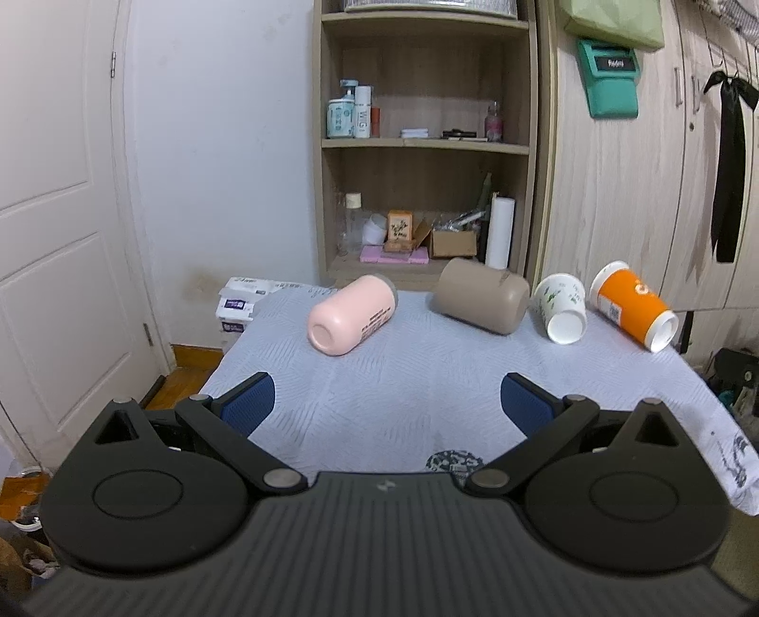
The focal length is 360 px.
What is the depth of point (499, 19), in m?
0.568
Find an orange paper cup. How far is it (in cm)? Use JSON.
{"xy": [620, 294], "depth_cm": 41.7}
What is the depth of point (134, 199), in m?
1.088
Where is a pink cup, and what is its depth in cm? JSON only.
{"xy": [354, 313], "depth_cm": 37.3}
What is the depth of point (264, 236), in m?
1.173
